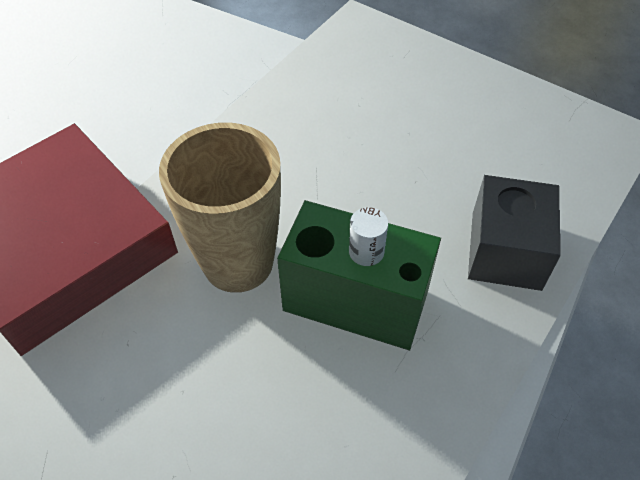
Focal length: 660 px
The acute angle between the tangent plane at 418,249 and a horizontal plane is 0°.
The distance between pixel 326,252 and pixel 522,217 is 5.4 inches.
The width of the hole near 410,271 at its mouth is 0.5 inches.
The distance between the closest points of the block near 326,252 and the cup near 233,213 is 0.4 inches.
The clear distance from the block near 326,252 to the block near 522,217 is 1.2 inches.
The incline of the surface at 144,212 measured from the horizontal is 0°.
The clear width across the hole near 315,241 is 1.0 inches.
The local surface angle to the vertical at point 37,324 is 0°.
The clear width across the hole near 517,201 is 1.0 inches.
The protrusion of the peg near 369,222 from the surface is 1.2 inches.
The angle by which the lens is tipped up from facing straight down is 35°.
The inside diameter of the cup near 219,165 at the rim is 2.5 inches.
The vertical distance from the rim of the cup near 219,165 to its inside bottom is 4.1 inches.
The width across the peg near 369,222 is 0.9 inches.
